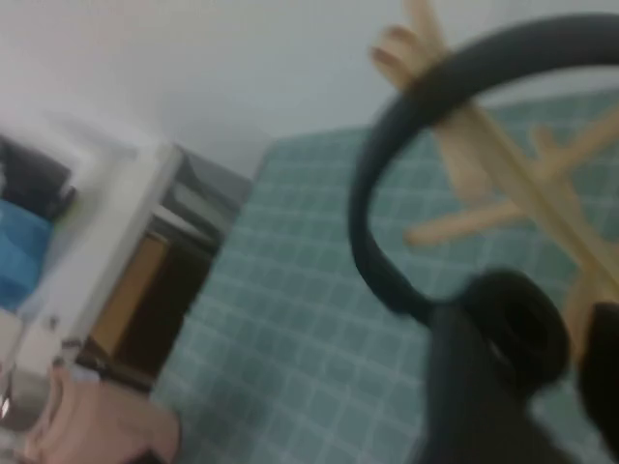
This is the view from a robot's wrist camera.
So is the spot at (604, 406) further from the camera than 200 millimeters, would you say? Answer yes or no.
Answer: no
Find the depth of the spot at (421, 360). Give it in mm.
Answer: 512 millimeters
Tell me the distance between the camera and the spot at (443, 418). Give it in mm.
Answer: 76 millimeters
Judge whether the spot at (604, 423) lies more than 80 millimeters away from the camera. Answer yes or no.
Answer: yes
What depth would a depth sensor at the camera report for the spot at (613, 420), in mm?
Answer: 109 millimeters
how far away is the spot at (462, 380) from the camera in this shot
Give it in mm.
Answer: 85 millimeters
How far apart, point to point, are the spot at (462, 380) and the spot at (604, 406), in mm?
Answer: 45 millimeters
